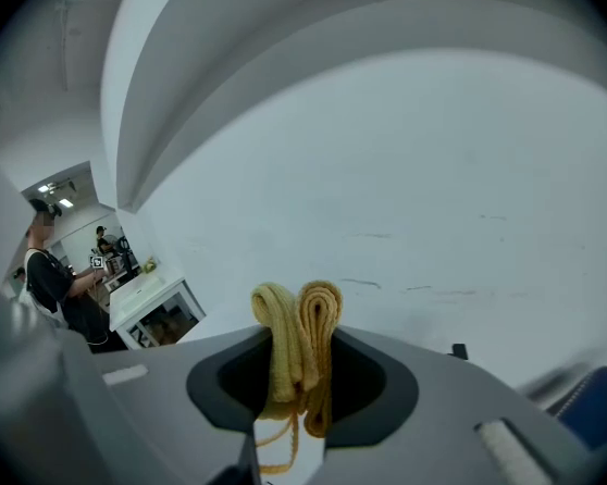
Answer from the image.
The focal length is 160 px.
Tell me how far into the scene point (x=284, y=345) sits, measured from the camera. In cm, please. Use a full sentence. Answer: The camera sees point (x=284, y=345) at a depth of 8.5 cm.
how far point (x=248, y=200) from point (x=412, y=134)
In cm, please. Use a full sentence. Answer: The direct distance between point (x=248, y=200) and point (x=412, y=134) works out to 32.5 cm.
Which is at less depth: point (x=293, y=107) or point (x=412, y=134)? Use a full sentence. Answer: Looking at point (x=293, y=107) and point (x=412, y=134), the camera sits closer to point (x=412, y=134).
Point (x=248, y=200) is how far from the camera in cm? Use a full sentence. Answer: The distance from the camera to point (x=248, y=200) comes out to 35.4 cm.
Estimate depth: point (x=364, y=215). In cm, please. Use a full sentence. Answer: Relative to the camera, point (x=364, y=215) sits at a depth of 24.0 cm.
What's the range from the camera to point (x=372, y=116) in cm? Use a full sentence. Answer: The depth of point (x=372, y=116) is 17.8 cm.
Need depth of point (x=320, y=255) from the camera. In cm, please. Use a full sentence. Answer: Looking through the camera, point (x=320, y=255) is about 31.3 cm away.
